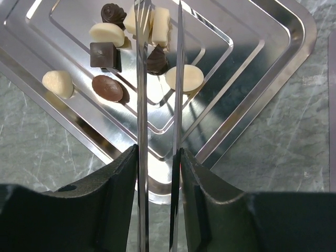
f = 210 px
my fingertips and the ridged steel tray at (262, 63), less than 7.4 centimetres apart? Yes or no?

No.

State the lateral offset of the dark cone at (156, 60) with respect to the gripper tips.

0.6 centimetres left.

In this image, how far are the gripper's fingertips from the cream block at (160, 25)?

13.8 centimetres.

